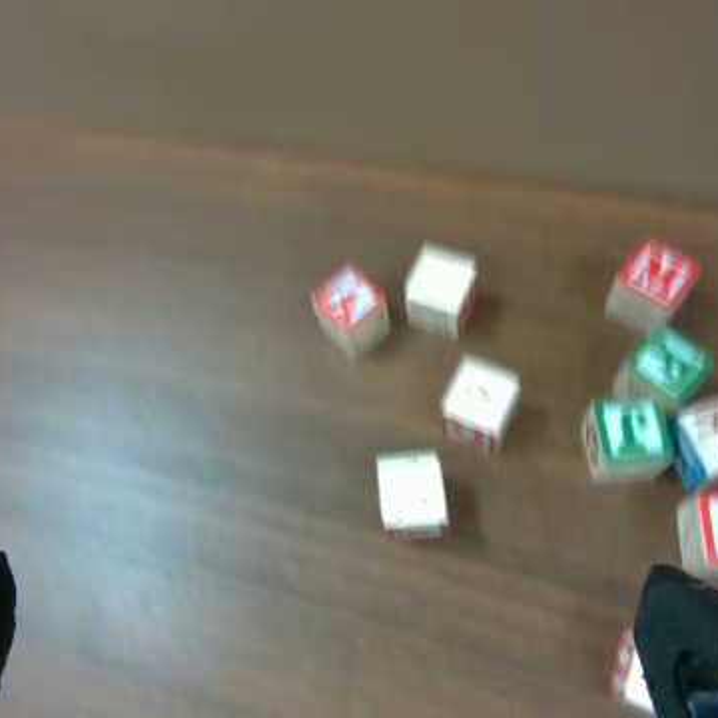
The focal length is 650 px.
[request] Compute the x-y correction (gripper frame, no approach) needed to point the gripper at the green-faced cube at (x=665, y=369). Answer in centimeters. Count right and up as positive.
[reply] (16.0, -6.1)
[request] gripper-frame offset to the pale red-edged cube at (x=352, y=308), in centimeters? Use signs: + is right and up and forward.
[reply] (1.3, -5.0, 25.8)
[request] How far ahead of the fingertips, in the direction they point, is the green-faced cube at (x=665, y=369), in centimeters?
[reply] 20.4
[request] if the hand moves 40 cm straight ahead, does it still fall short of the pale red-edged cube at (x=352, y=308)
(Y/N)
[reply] N
